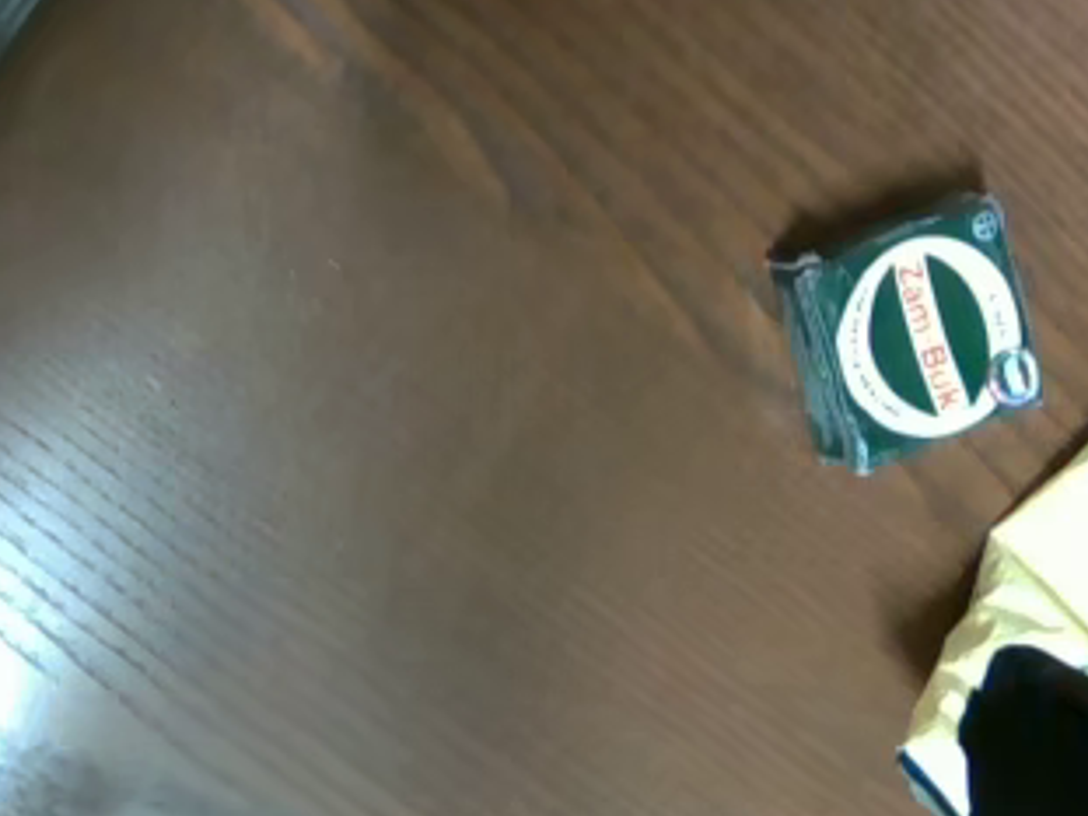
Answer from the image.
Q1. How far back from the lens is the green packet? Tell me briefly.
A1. It's roughly 315 millimeters from the lens.

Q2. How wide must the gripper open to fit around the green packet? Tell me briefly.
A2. Approximately 64 millimeters.

